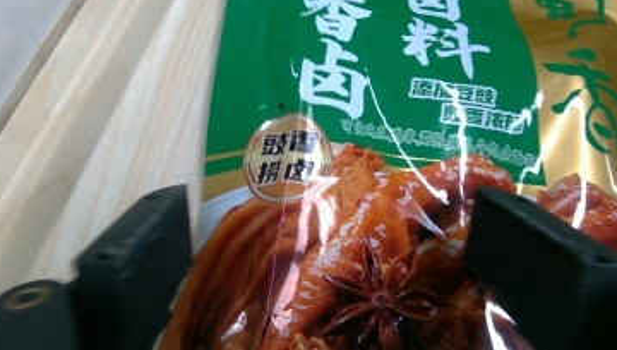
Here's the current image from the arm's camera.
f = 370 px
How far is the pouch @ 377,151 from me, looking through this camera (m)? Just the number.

0.093

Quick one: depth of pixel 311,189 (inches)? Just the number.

3.5

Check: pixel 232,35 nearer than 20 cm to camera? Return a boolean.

true

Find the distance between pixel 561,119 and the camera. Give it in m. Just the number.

0.116

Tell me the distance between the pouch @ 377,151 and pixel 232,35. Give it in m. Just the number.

0.068

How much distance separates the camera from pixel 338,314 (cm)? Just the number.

7.6

